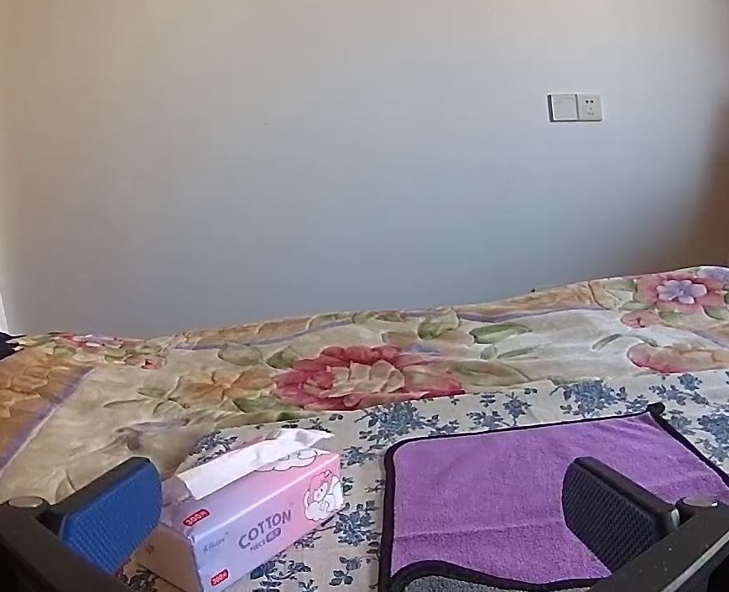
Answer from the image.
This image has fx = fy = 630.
[request] Please tell me the depth of the purple towel seen at (495, 493) as seen from the camera. (in centimeters)
[reply] 50
[request] Give me the depth of the bed seen at (528, 325). (in centimeters)
[reply] 105
[request] Does the photo show a tissue box?
[reply] yes
[request] Estimate depth: the point at (667, 49). (in centimeters)
[reply] 176
[request] 100cm: is the point at (145, 310) farther than that from the camera?
[reply] yes
